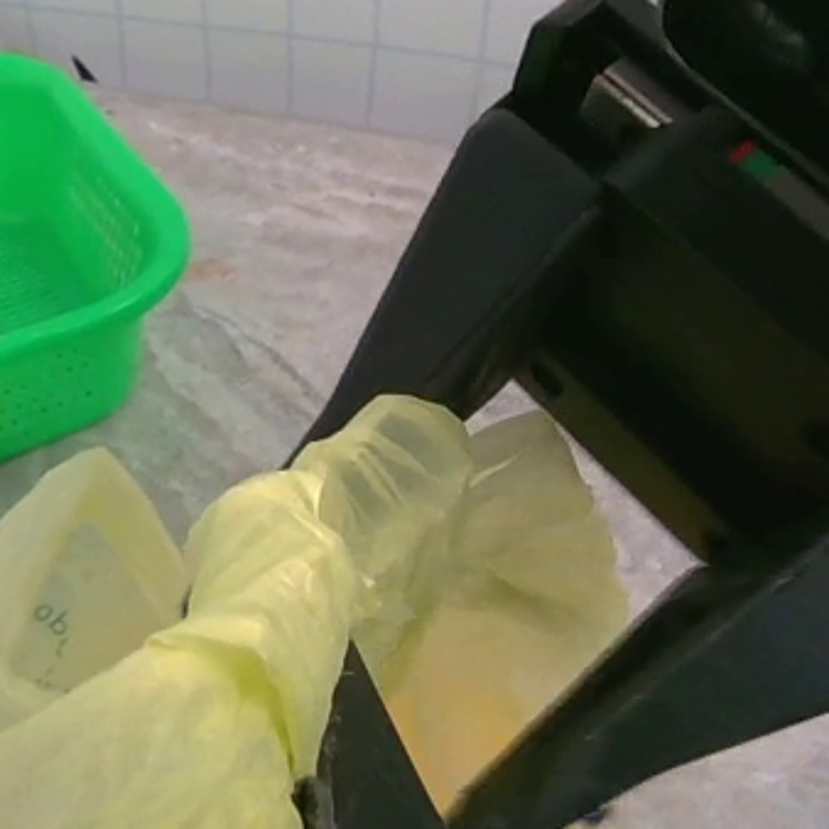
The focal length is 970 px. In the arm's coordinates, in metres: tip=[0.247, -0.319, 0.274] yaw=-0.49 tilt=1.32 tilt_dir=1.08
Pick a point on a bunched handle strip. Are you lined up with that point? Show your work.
Bunched handle strip: pixel (280, 589)
Spot straight below the gripper: (290, 679)
Error right in the image ≈ -0.001 m
Error up in the image ≈ 0.005 m
Image right, in the arm's axes = (cos(yaw), sin(yaw)) = (cos(-0.49), sin(-0.49)) = (0.882, -0.471)
Image up, in the arm's axes = (-sin(yaw), cos(yaw)) = (0.471, 0.882)
Move = error right * image right + error up * image up = -0.001 * (0.882, -0.471) + 0.005 * (0.471, 0.882) = (0.001, 0.005) m
New position = tip + move = (0.247, -0.319) + (0.001, 0.005) = (0.248, -0.314) m
Distance to move = sqrt(0.001^2 + 0.005^2) = 0.005 m
Lined up (within 0.02 m)? 0.005 < 0.02, so yes
